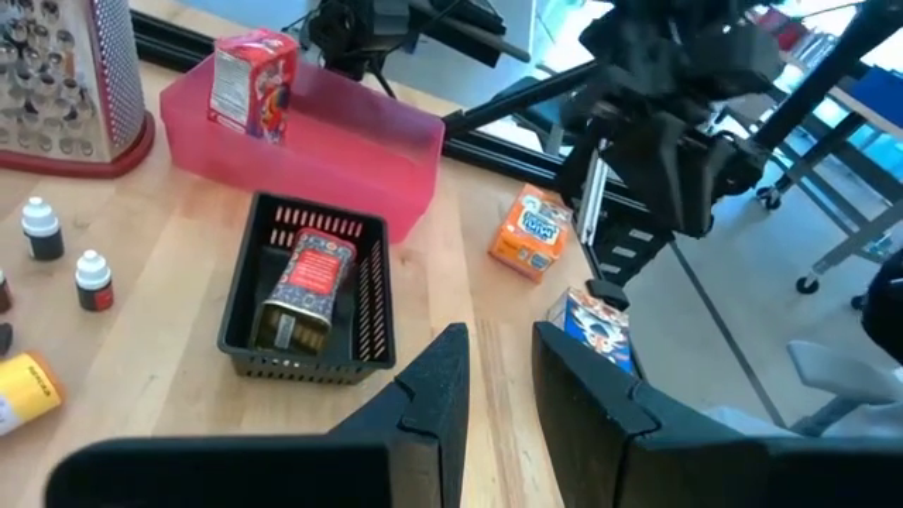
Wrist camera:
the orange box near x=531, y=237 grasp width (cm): 7.3
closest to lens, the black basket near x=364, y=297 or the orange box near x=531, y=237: black basket
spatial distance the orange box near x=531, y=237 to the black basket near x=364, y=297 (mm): 211
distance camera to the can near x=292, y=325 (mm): 304
